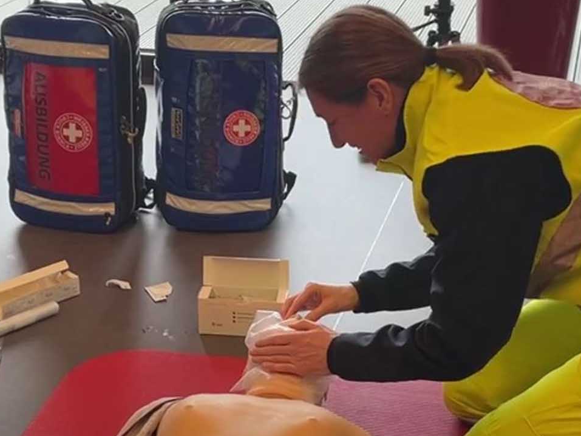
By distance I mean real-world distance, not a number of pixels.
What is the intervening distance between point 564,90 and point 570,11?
1.77 meters

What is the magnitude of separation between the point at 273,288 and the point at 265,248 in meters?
0.37

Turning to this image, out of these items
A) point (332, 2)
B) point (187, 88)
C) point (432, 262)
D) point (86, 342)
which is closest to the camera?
point (432, 262)

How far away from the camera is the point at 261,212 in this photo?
293cm

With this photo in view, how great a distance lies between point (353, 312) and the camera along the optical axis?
215 cm

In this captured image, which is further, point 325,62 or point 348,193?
point 348,193

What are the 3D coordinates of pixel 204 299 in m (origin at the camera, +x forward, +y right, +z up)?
(2.41, -0.18, -0.17)

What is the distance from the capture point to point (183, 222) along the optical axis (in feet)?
9.69

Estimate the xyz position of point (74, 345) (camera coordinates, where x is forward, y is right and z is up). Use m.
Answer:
(2.40, -0.46, -0.27)

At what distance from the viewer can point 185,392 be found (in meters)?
2.22

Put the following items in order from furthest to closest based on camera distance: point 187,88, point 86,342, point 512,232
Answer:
1. point 187,88
2. point 86,342
3. point 512,232

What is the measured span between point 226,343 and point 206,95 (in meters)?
0.71

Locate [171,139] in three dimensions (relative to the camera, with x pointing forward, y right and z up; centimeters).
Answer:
(292, -31, 20)

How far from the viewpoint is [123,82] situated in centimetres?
285

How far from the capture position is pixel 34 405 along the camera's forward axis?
219 cm

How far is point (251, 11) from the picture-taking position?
2829 millimetres

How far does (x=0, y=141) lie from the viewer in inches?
140

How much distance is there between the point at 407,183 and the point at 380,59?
166 cm

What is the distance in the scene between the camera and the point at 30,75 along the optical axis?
286 centimetres

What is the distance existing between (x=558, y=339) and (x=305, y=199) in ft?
3.91

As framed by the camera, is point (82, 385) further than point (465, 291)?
Yes

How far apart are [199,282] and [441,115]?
1169 millimetres

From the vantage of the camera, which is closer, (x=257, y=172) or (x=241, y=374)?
(x=241, y=374)
